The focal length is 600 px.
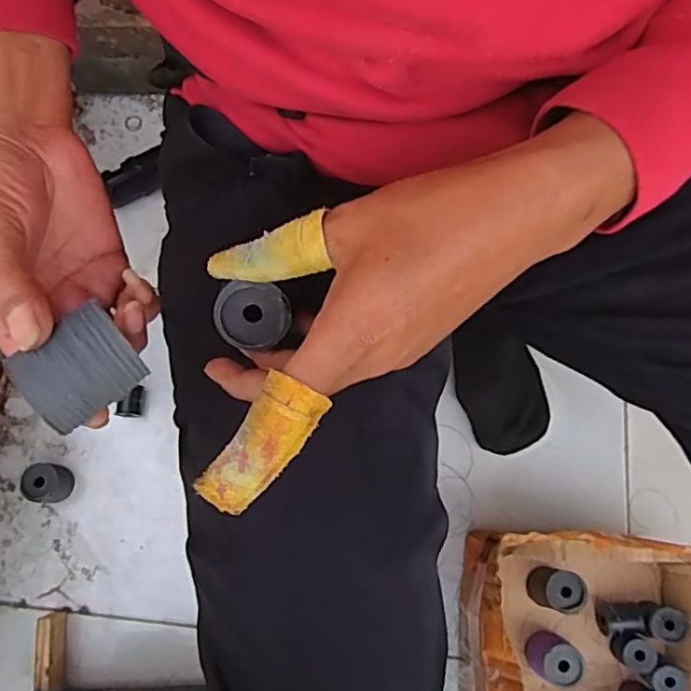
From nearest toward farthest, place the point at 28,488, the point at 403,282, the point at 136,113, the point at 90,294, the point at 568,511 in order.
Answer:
1. the point at 403,282
2. the point at 90,294
3. the point at 28,488
4. the point at 568,511
5. the point at 136,113

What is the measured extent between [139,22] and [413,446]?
658mm

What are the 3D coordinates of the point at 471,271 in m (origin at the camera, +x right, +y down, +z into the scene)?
(0.054, -0.032, 0.279)

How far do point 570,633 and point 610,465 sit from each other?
0.197 m

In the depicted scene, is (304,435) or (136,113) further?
(136,113)

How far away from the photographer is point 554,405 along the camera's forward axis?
0.759 m

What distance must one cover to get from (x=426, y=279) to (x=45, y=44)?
0.839 feet

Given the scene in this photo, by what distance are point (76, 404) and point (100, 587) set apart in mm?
509

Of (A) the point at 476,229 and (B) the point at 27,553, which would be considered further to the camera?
(B) the point at 27,553

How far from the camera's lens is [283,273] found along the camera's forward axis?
306 mm

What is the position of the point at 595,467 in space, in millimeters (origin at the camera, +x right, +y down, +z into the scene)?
(290, 146, 746)

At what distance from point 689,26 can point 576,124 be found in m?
0.072

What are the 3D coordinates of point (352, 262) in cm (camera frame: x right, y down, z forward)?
(0.2, -3.7, 27.7)

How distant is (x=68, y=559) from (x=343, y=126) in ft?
1.914

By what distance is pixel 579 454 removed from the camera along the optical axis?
2.452 ft

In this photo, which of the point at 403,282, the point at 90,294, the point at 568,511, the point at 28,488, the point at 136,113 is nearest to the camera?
the point at 403,282

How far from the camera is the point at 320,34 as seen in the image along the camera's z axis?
0.914ft

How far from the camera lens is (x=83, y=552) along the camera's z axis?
670 millimetres

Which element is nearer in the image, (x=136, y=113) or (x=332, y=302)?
(x=332, y=302)

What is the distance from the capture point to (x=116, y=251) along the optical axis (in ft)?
1.140

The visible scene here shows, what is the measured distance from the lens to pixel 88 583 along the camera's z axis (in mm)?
661

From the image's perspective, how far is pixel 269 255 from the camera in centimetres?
30.2

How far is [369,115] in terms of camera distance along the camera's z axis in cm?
34.4
